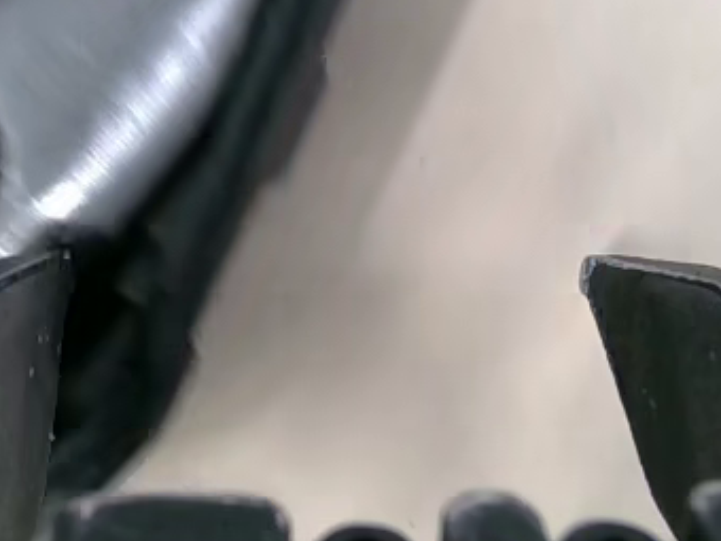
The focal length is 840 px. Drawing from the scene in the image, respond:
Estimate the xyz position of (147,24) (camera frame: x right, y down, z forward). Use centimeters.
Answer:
(-2.6, -3.1, 10.1)

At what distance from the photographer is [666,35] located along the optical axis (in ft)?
0.384

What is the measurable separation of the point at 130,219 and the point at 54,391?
24mm

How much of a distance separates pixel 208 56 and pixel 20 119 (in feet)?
0.091

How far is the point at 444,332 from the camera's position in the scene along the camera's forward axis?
4.74 inches

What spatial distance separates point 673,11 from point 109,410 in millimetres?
93

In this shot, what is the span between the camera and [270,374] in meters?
0.122

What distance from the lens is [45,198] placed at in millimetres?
103

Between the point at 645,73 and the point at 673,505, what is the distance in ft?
0.190

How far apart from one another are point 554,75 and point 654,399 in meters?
0.048

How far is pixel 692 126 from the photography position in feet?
0.382

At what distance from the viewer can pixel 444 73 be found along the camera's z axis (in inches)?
4.73

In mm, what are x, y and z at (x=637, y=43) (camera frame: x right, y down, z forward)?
(37, -31, 117)

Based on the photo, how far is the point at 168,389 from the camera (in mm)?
112

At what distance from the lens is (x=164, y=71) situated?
9.9 centimetres

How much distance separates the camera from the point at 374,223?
0.398 feet

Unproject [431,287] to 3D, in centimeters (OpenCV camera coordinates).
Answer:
(1.0, 0.2, 12.1)

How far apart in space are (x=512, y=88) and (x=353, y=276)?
0.114 feet
